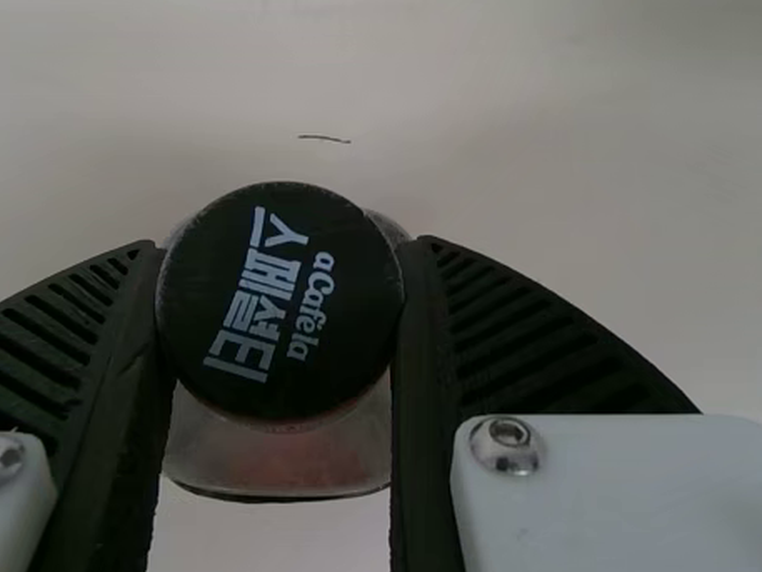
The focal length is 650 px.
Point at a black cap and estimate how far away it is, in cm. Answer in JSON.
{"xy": [280, 294], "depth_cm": 10.6}
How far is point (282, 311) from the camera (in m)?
0.105
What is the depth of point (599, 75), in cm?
30.0
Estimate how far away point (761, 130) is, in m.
0.293
